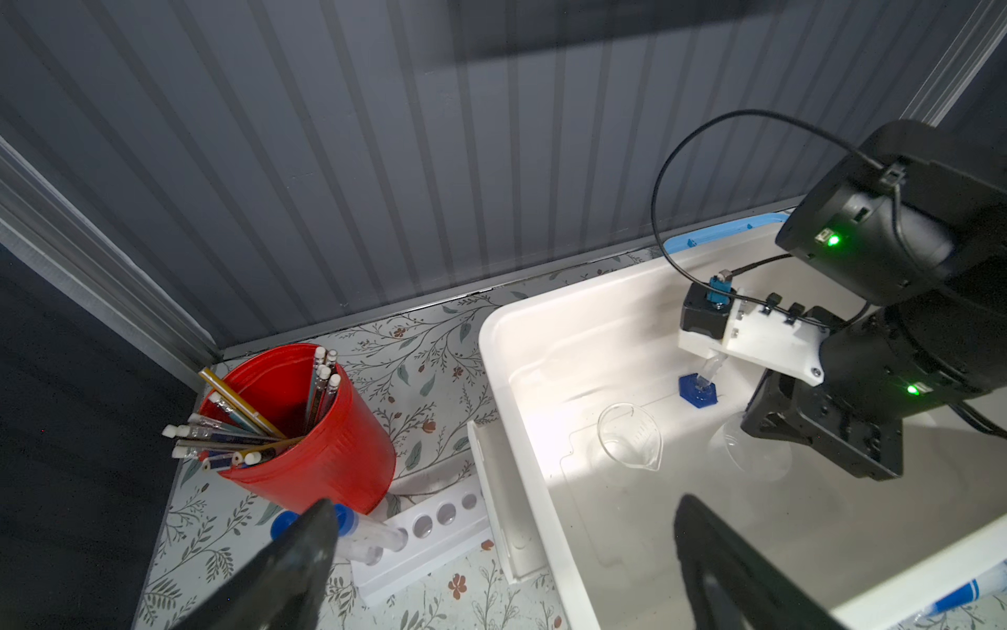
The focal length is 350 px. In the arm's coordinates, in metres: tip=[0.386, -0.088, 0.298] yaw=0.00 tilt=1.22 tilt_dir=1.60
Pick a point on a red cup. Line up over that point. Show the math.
Red cup: pixel (341, 464)
Going straight down, the gripper lands at: (528, 622)
Offset right in the image: about -0.147 m
Offset up in the image: about 0.091 m
Image right, in the arm's axes = (cos(yaw), sin(yaw)) = (cos(0.00), sin(0.00)) = (1.000, 0.000)
Image up, in the arm's axes = (-sin(yaw), cos(yaw)) = (0.000, 1.000)
Move = offset right * image right + offset up * image up = -0.147 * (1.000, 0.000) + 0.091 * (0.000, 1.000) = (-0.147, 0.091) m
Target = tip + move = (0.386, -0.088) + (-0.147, 0.091) = (0.239, 0.003) m
Length of the move = sqrt((-0.147)^2 + 0.091^2) = 0.173 m
Already lined up (within 0.02 m)? 0.173 >= 0.02, so no
